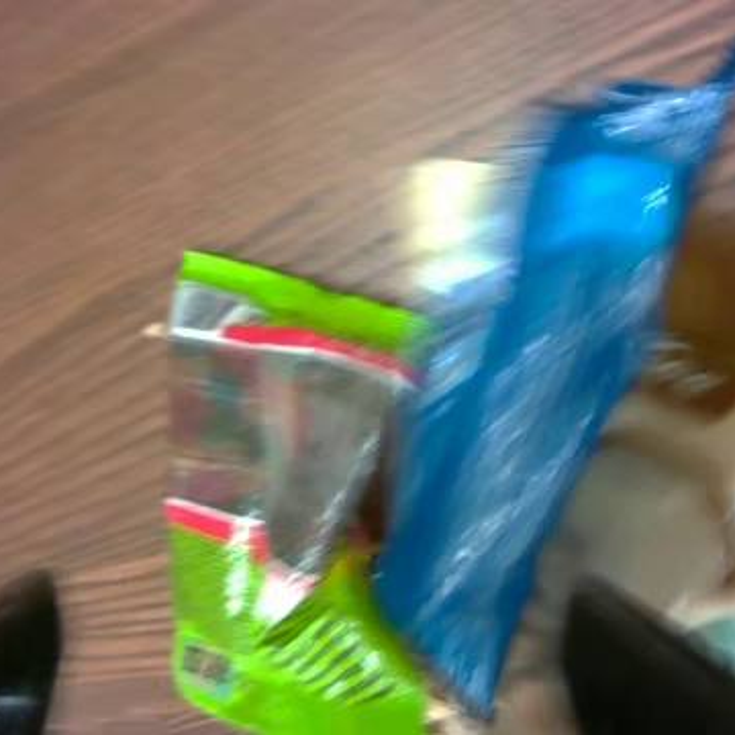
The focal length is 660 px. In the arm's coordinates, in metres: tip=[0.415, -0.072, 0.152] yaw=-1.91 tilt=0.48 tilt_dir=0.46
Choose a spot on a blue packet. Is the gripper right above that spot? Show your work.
Blue packet: at (533, 350)
Spot straight below the gripper: (426, 464)
Error right in the image: about 0.026 m
Error up in the image: about 0.031 m
Image right, in the arm's axes = (cos(yaw), sin(yaw)) = (cos(-1.91), sin(-1.91)) = (-0.333, -0.943)
Image up, in the arm's axes = (-sin(yaw), cos(yaw)) = (0.943, -0.333)
Move = error right * image right + error up * image up = 0.026 * (-0.333, -0.943) + 0.031 * (0.943, -0.333) = (0.021, -0.035) m
New position = tip + move = (0.415, -0.072) + (0.021, -0.035) = (0.436, -0.107) m
Distance to move = sqrt(0.021^2 + (-0.035)^2) = 0.041 m
Lined up (within 0.02 m)? 0.041 >= 0.02, so no
